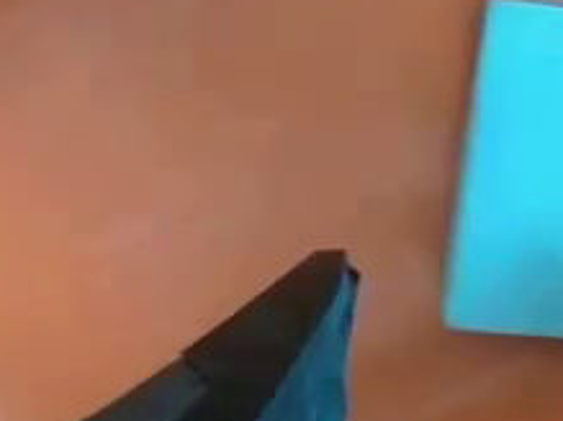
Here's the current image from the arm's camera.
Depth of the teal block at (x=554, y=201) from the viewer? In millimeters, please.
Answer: 147 mm
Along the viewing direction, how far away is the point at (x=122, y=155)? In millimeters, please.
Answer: 168 mm
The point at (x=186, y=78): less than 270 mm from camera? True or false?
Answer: true
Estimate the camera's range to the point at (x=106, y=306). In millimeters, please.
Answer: 181 mm
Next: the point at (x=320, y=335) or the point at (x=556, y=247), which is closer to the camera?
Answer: the point at (x=320, y=335)
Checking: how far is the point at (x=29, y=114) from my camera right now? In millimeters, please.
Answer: 167 mm
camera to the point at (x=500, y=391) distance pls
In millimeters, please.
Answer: 173 mm
